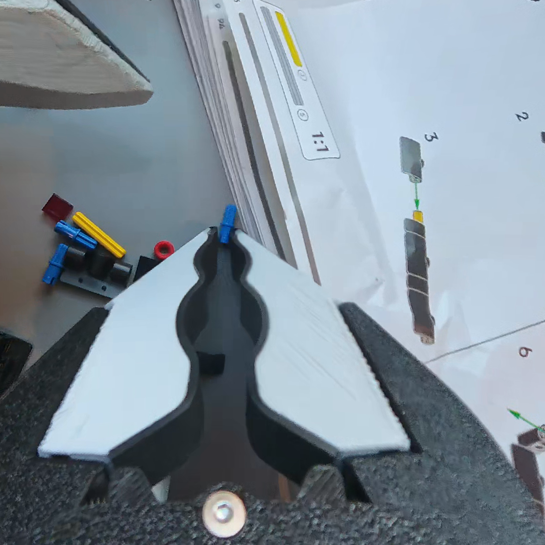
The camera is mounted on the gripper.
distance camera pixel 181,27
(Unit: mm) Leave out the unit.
143
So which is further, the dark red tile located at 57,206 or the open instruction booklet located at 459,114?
open instruction booklet
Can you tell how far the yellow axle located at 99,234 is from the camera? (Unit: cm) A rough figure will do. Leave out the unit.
13
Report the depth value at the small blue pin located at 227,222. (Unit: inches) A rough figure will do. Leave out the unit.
6
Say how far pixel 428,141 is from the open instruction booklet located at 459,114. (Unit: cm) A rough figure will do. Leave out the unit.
2
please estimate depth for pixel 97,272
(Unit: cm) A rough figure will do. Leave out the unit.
13
